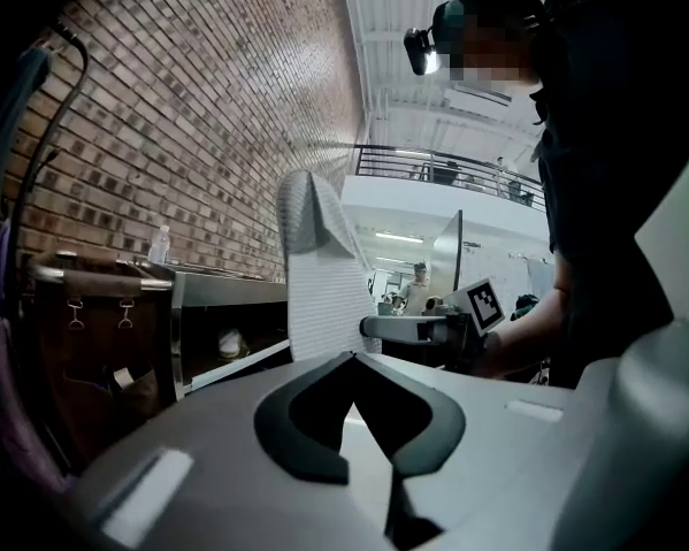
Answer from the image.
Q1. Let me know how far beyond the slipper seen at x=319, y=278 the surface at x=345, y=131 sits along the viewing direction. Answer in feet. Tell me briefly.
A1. Estimated 7.3 feet.

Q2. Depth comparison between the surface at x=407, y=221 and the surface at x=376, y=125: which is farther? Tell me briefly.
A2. The surface at x=376, y=125 is the more distant one.

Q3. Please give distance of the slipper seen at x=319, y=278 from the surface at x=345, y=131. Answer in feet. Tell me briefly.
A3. 10.8 feet or so.

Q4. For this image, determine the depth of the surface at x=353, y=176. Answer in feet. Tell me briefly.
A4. The depth is 9.5 feet.

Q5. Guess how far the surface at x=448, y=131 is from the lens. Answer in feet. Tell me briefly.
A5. Approximately 11.0 feet.

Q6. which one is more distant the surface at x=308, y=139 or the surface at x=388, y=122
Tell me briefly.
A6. I think the surface at x=388, y=122.

